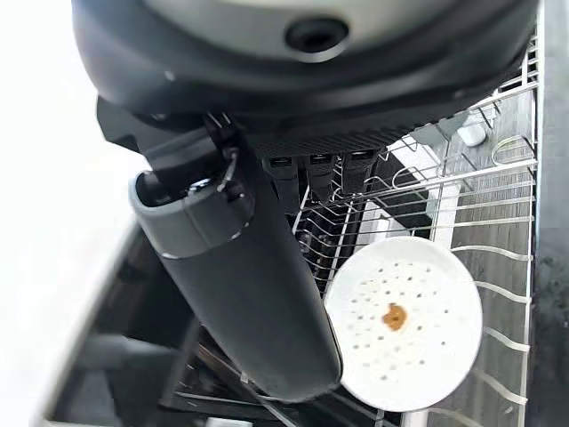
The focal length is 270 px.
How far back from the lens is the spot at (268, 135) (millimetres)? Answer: 68 mm.
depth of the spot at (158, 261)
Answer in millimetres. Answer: 316 mm.
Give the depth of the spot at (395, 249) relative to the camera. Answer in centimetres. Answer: 34.5 cm.
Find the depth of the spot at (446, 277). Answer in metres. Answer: 0.305 m.
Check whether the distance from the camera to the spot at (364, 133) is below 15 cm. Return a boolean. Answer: True
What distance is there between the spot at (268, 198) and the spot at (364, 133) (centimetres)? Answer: 3.0 cm.
